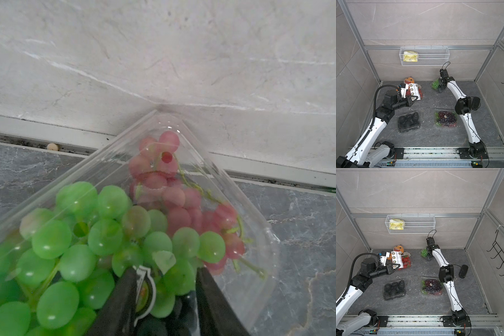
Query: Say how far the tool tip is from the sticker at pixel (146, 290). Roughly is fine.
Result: About 0.02 m from the sticker at pixel (146, 290).
